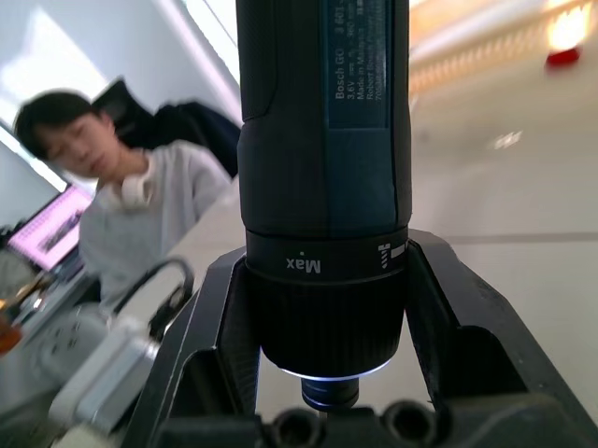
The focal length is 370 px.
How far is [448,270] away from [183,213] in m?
0.971

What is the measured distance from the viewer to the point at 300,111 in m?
0.068

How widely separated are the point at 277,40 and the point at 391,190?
3.6 centimetres

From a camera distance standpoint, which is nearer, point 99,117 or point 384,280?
point 384,280

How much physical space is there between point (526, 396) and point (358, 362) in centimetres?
3.6

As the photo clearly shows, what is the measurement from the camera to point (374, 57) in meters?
0.067

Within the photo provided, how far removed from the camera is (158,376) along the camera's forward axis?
60 mm

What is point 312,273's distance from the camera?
0.241 ft

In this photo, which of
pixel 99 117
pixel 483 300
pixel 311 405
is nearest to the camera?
pixel 483 300

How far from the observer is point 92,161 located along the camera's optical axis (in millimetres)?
855

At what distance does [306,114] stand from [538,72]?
0.459m

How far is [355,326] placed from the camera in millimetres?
78

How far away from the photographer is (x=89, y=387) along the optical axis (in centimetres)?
18.0

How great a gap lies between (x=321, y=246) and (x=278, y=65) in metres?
0.036

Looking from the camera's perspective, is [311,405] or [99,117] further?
[99,117]

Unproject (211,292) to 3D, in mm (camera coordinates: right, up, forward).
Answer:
(-19, -15, 77)

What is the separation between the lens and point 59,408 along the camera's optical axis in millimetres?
175

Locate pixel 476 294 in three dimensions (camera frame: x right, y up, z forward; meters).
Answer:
(0.032, -0.013, 0.065)

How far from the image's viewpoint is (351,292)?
75 millimetres

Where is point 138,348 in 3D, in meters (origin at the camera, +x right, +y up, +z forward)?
(-0.090, -0.070, 0.198)

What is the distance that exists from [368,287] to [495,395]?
29 mm

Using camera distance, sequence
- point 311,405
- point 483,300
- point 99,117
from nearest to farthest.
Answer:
point 483,300 → point 311,405 → point 99,117

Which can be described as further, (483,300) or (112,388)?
(112,388)
